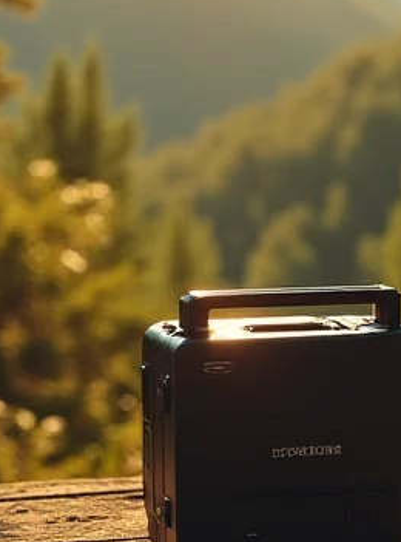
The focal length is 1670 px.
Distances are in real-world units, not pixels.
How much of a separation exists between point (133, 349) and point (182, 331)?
13.3 meters

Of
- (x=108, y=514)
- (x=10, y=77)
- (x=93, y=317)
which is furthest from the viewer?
(x=10, y=77)

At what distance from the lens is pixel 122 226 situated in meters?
49.8

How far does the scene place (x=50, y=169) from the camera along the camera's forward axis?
14.4 m

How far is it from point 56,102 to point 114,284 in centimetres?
4180

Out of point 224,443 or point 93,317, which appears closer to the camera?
point 224,443

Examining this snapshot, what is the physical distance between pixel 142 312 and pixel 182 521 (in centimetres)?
2024

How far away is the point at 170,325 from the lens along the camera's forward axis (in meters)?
3.31

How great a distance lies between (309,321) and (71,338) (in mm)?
9941

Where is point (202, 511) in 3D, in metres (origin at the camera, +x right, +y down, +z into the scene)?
(0.00, 0.44, 3.10)

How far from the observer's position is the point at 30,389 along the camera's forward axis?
12.2 m

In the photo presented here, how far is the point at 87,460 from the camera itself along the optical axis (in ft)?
35.2

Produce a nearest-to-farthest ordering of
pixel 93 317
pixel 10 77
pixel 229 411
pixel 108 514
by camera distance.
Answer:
pixel 229 411, pixel 108 514, pixel 93 317, pixel 10 77

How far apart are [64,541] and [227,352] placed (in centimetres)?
72

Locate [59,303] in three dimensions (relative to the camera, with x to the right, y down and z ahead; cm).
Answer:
(-107, 25, 1286)

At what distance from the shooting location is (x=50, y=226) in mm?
13473

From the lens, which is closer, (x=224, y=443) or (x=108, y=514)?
(x=224, y=443)

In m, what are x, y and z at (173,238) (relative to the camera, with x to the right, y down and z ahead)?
(-1.25, -1.51, 77.99)

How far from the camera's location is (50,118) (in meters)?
55.4

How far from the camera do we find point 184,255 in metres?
78.0

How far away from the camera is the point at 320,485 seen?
3.15 meters

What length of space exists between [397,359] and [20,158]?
5262 cm

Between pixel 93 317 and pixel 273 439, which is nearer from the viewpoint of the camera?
pixel 273 439
